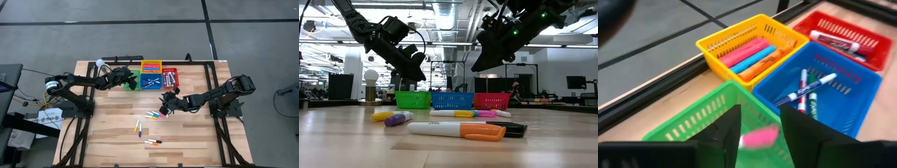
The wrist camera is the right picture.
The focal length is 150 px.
The picture puts the green basket at pixel [694, 120] at a depth of 16.9 cm.
Measured along the approach axis, the fingertips are short of the blurred pink marker at pixel [758, 137] by 3.5 cm.
The left/right displacement of the green basket at pixel [694, 120] relative to the tool tip is 7.1 cm left.
